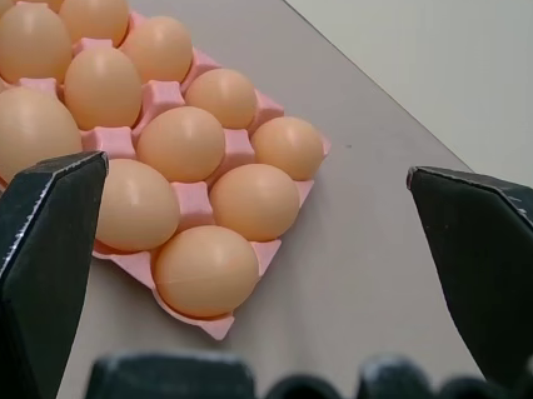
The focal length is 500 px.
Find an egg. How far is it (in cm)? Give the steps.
Pixel: (208, 268)
Endpoints: (153, 272), (258, 272)
Size in pixels = 258 - 153 = 105 px
Actual size ≈ 4.4 cm
Depth = focal length · actual size / size in pixels = 500 · 4.4 / 105 = 21.0 cm
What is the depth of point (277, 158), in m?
0.262
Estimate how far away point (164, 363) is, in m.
0.049
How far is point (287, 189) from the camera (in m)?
0.240
